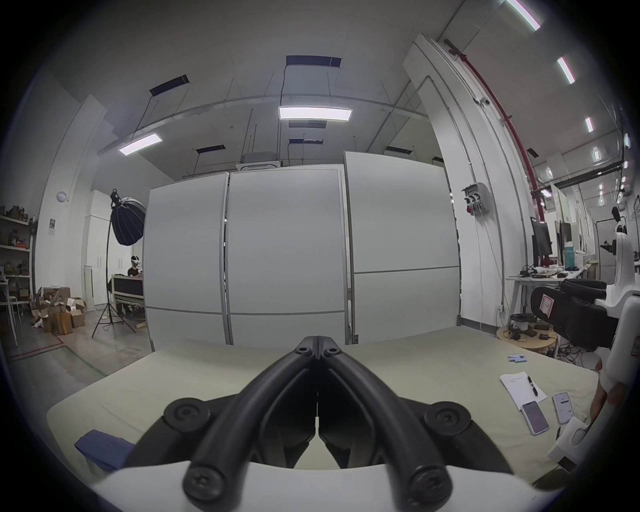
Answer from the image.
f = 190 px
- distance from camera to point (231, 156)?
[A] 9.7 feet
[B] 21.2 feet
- B
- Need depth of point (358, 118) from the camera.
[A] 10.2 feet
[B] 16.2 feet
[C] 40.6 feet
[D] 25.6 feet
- B
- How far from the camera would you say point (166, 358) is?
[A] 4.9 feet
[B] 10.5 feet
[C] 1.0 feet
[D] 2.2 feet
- D
